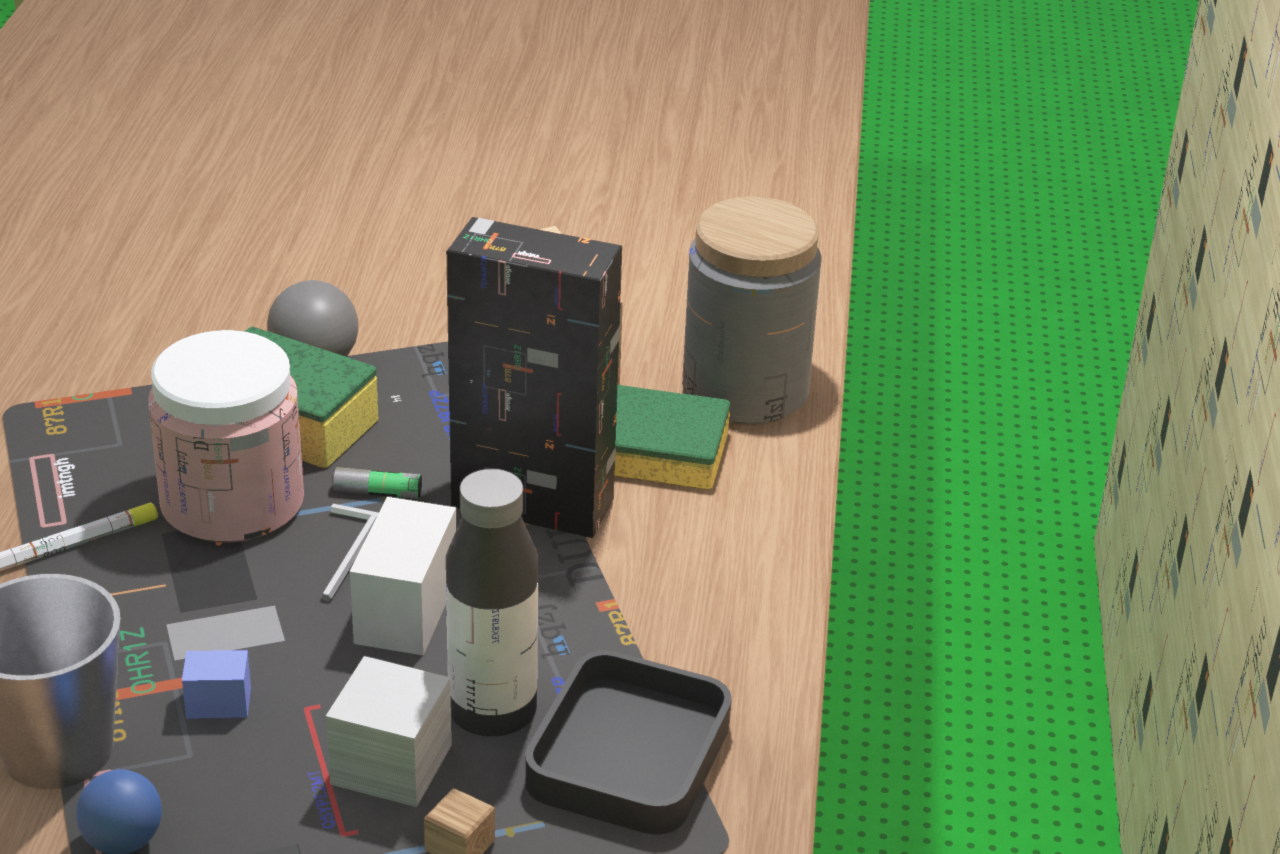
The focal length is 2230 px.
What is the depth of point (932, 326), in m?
2.717
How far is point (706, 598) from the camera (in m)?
1.233
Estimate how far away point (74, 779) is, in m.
1.096
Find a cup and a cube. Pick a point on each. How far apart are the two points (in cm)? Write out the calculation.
Cup: at (68, 702), depth ≈ 105.8 cm
Cube: at (389, 731), depth ≈ 107.1 cm
Difference in the image plane ≈ 15.2 cm
Depth difference = 107.1 − 105.8 = 1.3 cm
Total distance = √(difference in the image plane² + depth difference²) = √(15.2² + 1.3²) = 15.3 cm
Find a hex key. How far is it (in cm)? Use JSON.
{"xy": [353, 549], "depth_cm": 124.7}
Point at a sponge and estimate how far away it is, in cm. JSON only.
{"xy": [669, 436], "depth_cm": 131.4}
